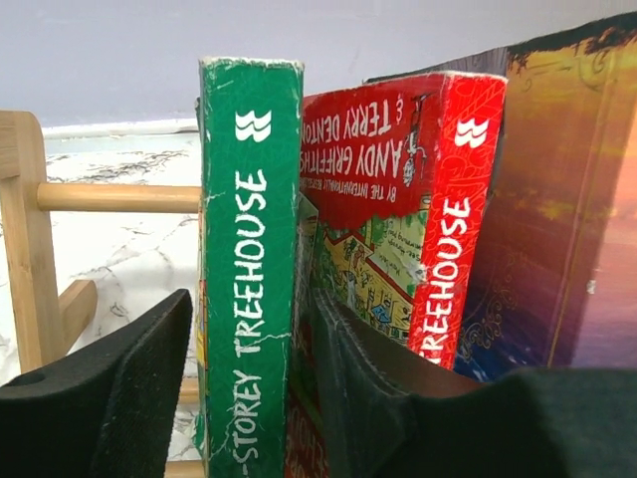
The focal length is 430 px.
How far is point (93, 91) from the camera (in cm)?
38.2
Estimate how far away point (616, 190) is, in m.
0.09
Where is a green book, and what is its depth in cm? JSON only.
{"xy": [251, 89], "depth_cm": 9.0}
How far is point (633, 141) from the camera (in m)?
0.09
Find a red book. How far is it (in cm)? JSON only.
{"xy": [398, 151], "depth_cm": 10.7}
